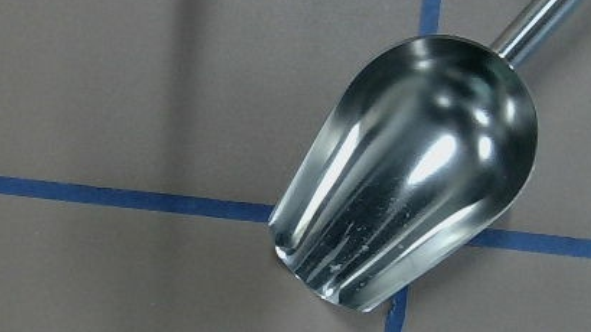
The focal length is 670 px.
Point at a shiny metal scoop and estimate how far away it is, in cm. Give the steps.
Position in the image: (423, 153)
Endpoints: (402, 42), (536, 132)
Apparent span = √((536 − 402)² + (132 − 42)²) = 161 px
Real span ≈ 7.6 cm
Distance from the camera = focal length × real span / apparent span = 670 × 7.6 / 161 = 31.6 cm
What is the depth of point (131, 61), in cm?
37.3
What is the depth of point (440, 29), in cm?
36.1
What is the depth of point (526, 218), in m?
0.36
